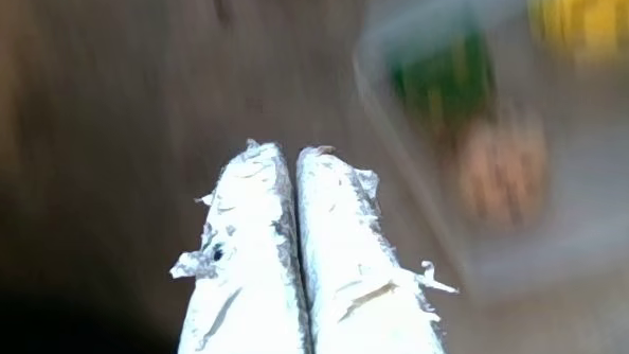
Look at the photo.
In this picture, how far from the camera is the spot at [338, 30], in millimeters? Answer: approx. 434 mm
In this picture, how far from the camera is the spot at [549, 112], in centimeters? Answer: approx. 46 cm
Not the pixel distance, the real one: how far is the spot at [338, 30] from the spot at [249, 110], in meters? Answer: approx. 0.08 m
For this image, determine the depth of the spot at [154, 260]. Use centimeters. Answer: approx. 53 cm
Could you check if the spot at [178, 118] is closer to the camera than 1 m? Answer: yes
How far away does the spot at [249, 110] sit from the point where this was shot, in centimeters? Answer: approx. 46 cm
